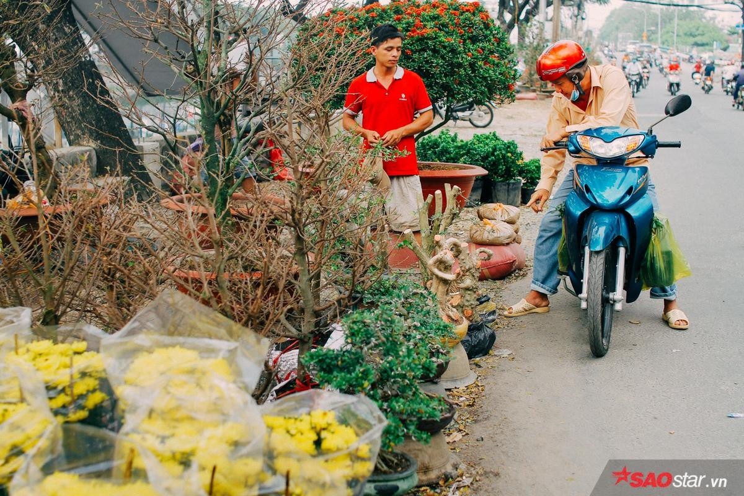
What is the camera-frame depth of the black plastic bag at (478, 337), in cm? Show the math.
Opposite edges: (463, 346), (495, 331)
Real span across the view: about 21.8 cm
Apparent span = sqrt((495 - 463)^2 + (346 - 331)^2) = 35 px
Focal length: about 750 px
Distance = focal length * real span / apparent span = 750 * 21.8 / 35 = 467.1 cm
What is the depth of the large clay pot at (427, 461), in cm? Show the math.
Opposite edges: (409, 439), (432, 484)
Real span across the view: about 21.3 cm
Apparent span = sqrt((432 - 409)^2 + (484 - 439)^2) = 51 px
Distance = focal length * real span / apparent span = 750 * 21.3 / 51 = 313.2 cm
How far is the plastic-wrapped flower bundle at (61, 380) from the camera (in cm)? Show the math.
Opposite edges: (27, 342), (86, 419)
Real span across the view: about 33.0 cm
Apparent span = sqrt((86 - 27)^2 + (419 - 342)^2) = 97 px
Distance = focal length * real span / apparent span = 750 * 33.0 / 97 = 255.2 cm
